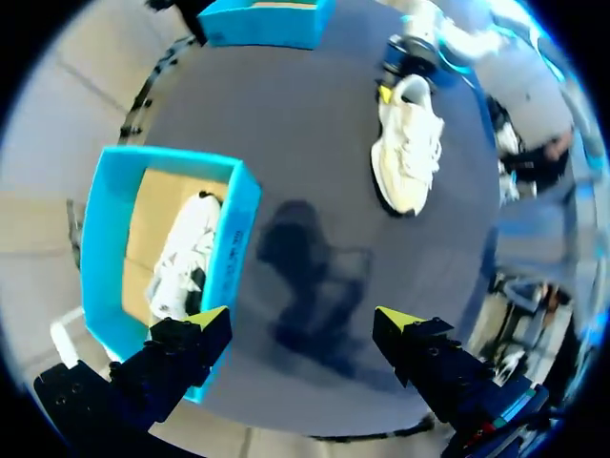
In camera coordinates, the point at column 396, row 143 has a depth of 11.9 in.
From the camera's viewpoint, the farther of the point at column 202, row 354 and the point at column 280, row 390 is the point at column 280, row 390.
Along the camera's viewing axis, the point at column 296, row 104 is 14.1 in out.
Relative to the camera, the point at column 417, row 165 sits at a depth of 11.0 in.
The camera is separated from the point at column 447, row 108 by 14.9 in.
